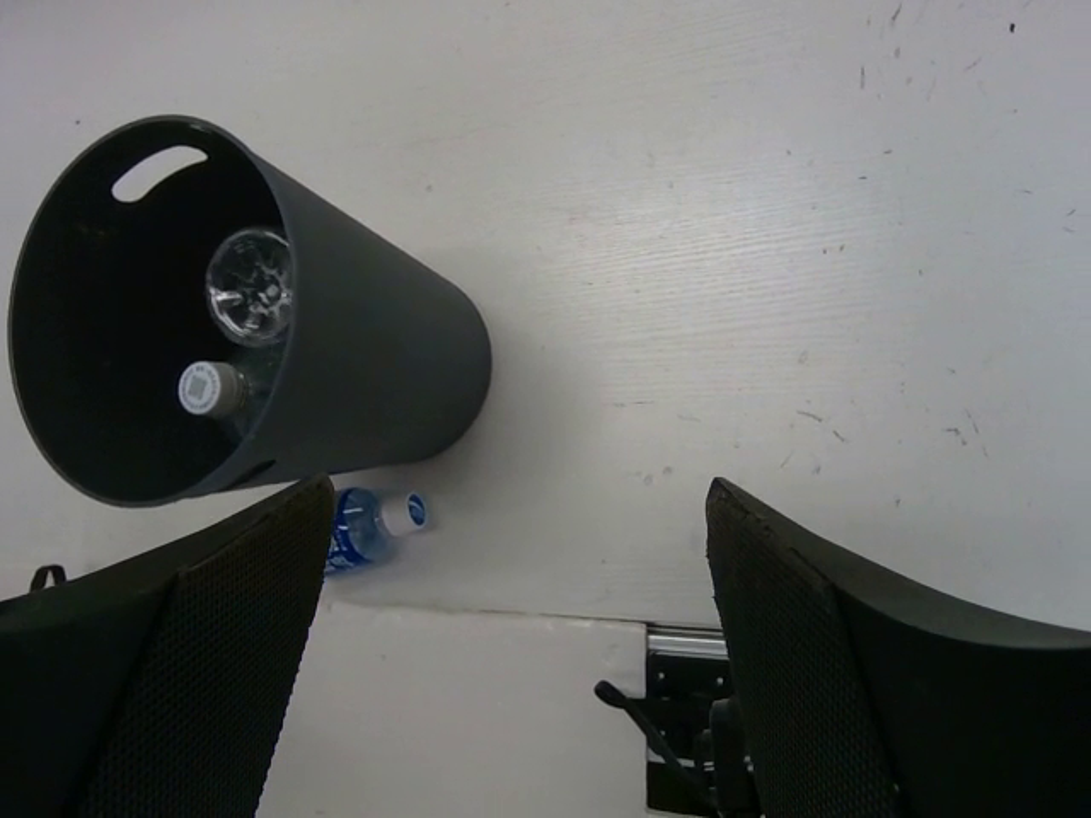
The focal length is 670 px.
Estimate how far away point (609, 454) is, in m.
0.49
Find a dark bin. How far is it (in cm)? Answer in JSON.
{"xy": [380, 384], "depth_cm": 36.6}
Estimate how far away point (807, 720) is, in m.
0.09
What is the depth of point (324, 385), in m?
0.32
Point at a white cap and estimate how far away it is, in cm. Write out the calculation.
Position in the image: (210, 384)
Edges: (178, 389), (244, 389)
Size in the image = 244 − 178 = 66 px
True size ≈ 3.5 cm
Distance from the camera = focal length × true size / size in the image = 670 × 3.5 / 66 = 35.5 cm
